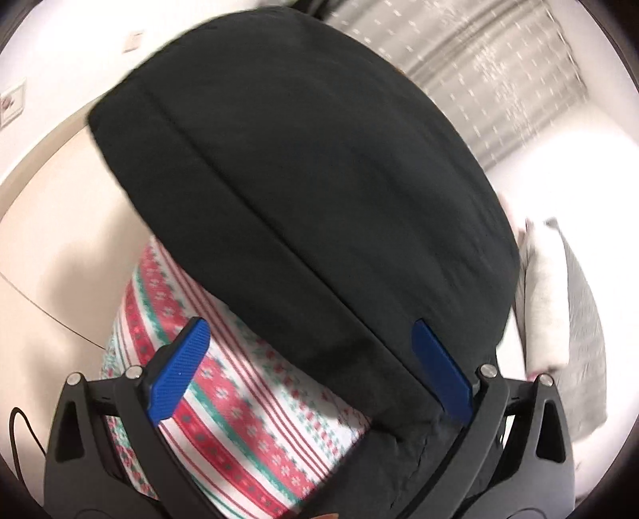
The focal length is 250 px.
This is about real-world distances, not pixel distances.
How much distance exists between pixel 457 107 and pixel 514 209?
103.4 cm

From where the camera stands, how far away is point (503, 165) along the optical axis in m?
1.889

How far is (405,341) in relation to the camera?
11.9 cm

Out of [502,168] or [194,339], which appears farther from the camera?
[502,168]

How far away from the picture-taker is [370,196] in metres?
0.111

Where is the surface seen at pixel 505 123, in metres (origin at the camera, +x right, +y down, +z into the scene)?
(1.875, -1.267, 1.577)

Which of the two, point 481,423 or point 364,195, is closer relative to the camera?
point 481,423

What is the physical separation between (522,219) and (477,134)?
108.2cm

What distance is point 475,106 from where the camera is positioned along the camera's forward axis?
153.4 cm

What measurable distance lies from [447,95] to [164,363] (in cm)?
231.4

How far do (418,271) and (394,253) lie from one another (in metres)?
0.019

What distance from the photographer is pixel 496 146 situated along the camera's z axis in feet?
5.858

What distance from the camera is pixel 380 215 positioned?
4.43 inches

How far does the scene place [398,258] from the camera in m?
0.116

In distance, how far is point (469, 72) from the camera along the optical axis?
50.98 inches

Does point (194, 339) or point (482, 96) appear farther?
point (482, 96)

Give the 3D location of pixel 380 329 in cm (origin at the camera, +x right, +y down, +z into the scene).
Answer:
(3.4, 3.7, 11.4)
